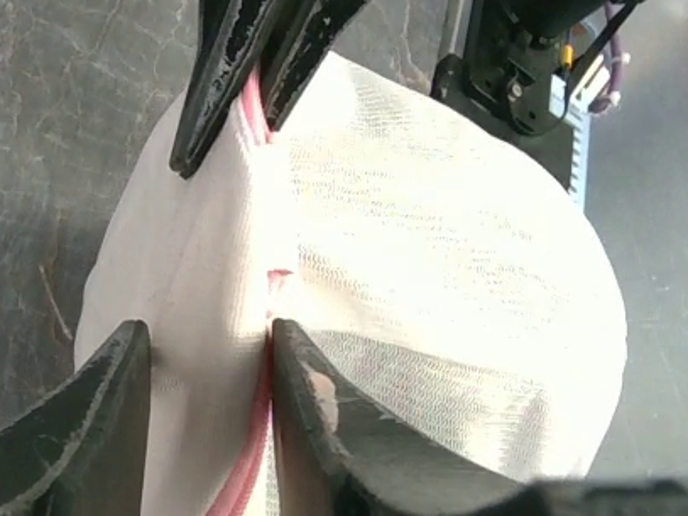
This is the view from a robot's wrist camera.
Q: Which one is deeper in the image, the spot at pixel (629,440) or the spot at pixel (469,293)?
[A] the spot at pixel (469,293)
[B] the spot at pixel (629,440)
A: [B] the spot at pixel (629,440)
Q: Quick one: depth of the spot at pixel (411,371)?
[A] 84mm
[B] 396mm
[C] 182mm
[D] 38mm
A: [C] 182mm
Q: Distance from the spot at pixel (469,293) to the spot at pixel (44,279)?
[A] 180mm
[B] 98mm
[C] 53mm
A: [A] 180mm
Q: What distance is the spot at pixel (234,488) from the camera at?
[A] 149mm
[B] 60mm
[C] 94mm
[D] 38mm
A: [A] 149mm
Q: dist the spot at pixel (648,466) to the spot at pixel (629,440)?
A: 19mm
